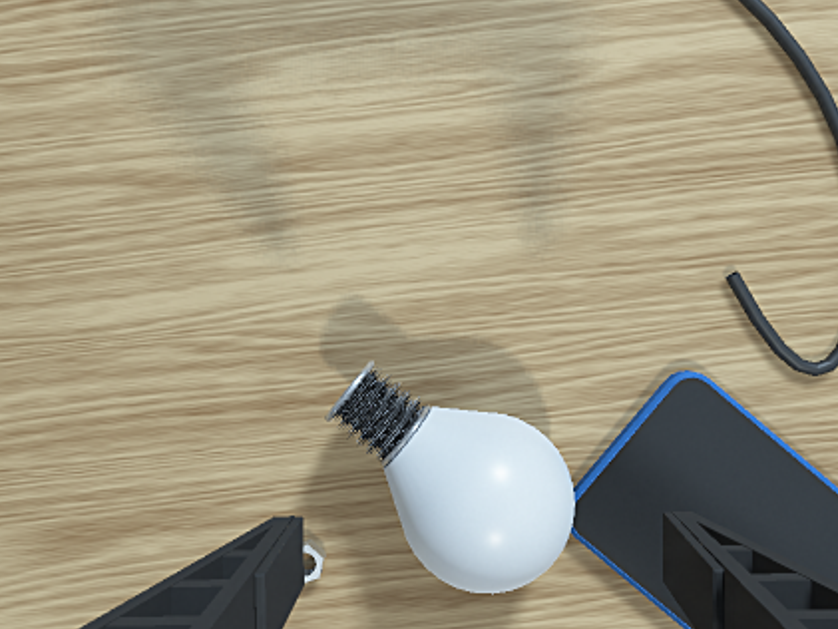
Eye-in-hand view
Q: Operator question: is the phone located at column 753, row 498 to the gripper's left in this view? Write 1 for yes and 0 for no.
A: 0
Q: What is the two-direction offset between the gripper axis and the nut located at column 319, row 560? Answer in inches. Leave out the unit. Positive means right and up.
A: [-2.2, -1.7]
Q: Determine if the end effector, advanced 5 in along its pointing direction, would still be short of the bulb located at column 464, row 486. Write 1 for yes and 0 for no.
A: 0
